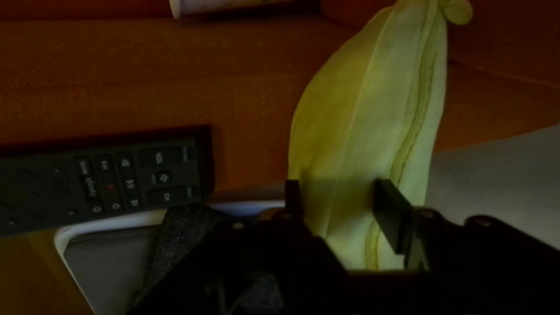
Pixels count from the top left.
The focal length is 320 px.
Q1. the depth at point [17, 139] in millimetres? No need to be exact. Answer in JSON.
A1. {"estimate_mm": 155}

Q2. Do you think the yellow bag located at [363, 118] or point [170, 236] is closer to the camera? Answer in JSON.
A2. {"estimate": "yellow bag located at [363, 118]"}

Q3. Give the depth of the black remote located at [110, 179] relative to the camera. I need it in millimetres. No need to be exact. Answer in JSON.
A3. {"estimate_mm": 157}

